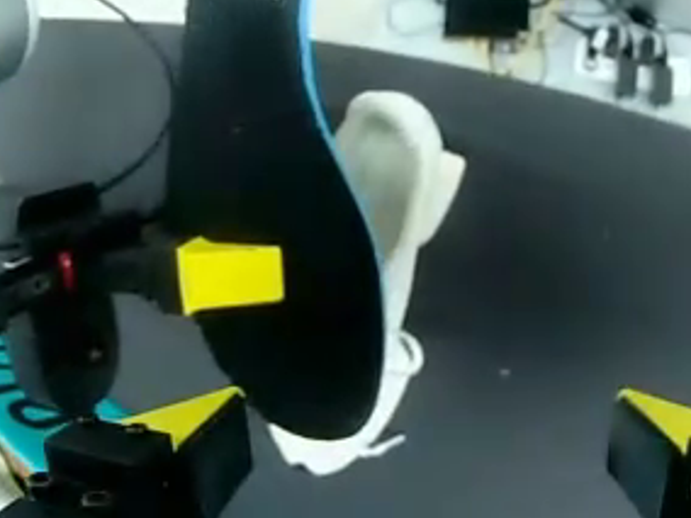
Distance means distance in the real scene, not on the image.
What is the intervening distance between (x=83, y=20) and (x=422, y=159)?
1.615ft

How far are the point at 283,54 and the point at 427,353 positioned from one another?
283 mm

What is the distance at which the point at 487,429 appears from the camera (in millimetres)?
392

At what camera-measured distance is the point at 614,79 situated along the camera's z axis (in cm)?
94.8

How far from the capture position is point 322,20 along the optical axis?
4.156 ft

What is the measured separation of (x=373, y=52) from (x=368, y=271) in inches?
12.17

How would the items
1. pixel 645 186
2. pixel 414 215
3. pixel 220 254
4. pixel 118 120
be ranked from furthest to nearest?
pixel 118 120 > pixel 645 186 > pixel 414 215 > pixel 220 254

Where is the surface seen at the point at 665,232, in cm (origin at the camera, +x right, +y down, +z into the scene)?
(26.0, -1.7, 36.2)

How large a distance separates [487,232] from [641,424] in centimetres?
32.9

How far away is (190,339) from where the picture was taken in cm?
46.2

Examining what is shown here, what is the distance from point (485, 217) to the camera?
15.78 inches

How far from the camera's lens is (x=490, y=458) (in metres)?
0.390

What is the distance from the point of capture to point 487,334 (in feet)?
1.298

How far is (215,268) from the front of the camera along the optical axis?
19.3 cm

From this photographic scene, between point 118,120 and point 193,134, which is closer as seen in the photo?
point 193,134

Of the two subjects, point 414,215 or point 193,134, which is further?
point 414,215

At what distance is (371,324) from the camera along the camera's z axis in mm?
196

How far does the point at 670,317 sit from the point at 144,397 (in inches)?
19.09

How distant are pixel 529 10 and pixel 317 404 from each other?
108.3cm

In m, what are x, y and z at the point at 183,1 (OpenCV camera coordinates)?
(-0.532, -0.770, 1.397)

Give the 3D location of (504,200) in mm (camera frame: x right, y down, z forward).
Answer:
(128, -46, 398)

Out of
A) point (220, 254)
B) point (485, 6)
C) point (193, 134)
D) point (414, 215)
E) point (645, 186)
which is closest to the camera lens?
point (220, 254)
